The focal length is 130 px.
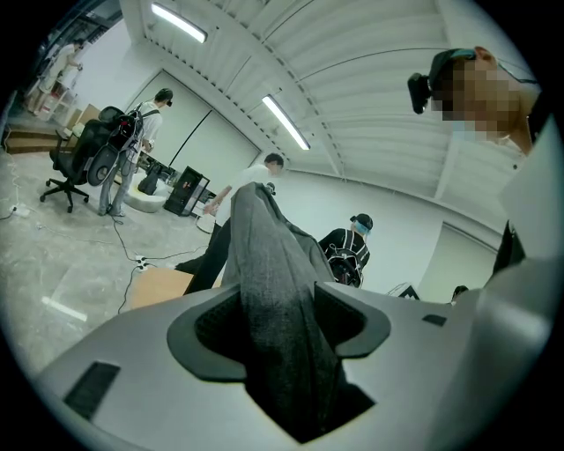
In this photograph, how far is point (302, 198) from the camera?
9.891 ft

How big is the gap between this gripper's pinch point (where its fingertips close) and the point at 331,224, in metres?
2.441

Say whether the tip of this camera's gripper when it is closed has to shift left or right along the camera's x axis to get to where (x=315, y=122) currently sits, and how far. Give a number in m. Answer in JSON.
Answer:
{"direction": "right", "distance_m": 0.502}

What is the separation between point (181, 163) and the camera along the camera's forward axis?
2.417m

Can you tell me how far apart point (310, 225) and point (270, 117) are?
7.771ft

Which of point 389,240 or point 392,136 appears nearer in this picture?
point 392,136

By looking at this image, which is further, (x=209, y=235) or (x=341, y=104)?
(x=209, y=235)

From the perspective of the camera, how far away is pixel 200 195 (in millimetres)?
2693

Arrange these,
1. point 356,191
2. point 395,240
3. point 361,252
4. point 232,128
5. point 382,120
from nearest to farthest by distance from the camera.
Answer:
point 361,252 < point 382,120 < point 395,240 < point 356,191 < point 232,128

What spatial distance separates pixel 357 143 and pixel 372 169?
605 millimetres

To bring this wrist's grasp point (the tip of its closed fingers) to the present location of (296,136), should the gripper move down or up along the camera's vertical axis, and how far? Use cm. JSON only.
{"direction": "up", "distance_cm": 142.4}

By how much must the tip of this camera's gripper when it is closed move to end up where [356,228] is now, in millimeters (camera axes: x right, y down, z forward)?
(619, 0, 905)

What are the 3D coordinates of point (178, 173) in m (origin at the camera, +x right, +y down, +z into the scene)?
(-2.310, -1.110, 2.464)

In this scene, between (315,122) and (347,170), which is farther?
(347,170)

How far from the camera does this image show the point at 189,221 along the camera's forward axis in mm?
2495

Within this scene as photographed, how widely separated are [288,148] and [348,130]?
1745mm

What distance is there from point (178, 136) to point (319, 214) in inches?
136.61

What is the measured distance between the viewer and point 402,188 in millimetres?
1663

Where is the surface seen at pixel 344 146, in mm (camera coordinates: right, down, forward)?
(1081, -1295, 1970)

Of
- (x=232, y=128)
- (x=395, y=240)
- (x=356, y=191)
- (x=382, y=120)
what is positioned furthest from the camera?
(x=232, y=128)

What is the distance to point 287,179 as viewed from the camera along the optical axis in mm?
3620

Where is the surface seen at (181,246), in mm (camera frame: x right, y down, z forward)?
(-1407, 344, 1623)

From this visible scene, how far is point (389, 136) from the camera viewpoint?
125.7cm

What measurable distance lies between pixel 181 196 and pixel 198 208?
53.8 centimetres

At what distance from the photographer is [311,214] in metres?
2.704

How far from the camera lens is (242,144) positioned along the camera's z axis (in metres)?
3.023

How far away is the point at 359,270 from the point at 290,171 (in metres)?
3.374
